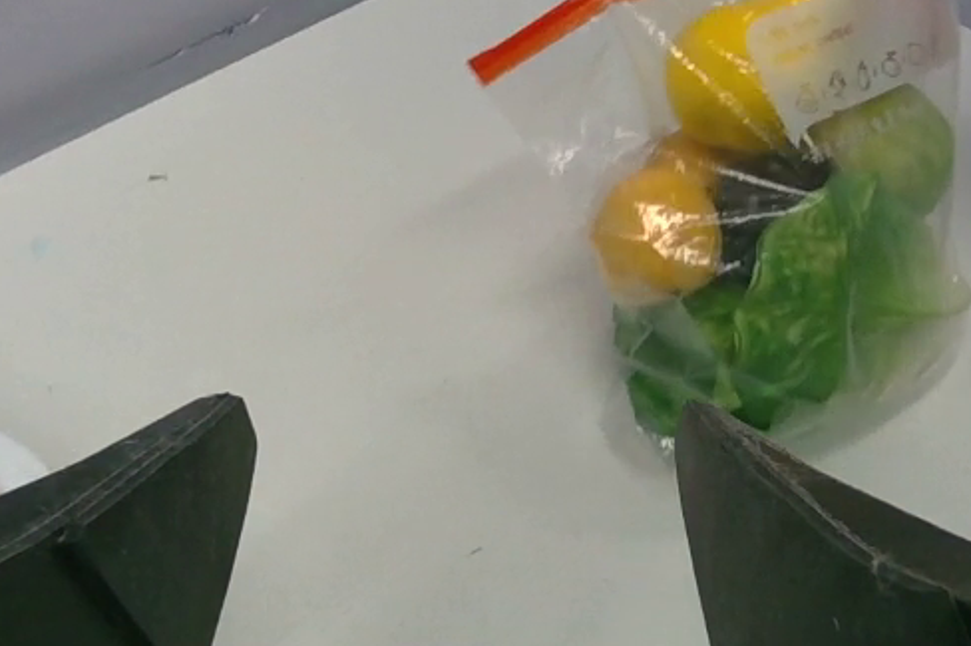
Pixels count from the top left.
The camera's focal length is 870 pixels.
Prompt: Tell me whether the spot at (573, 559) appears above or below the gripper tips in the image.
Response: below

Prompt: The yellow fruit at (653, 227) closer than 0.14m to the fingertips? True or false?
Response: false

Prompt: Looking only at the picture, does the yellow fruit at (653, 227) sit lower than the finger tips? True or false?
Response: false

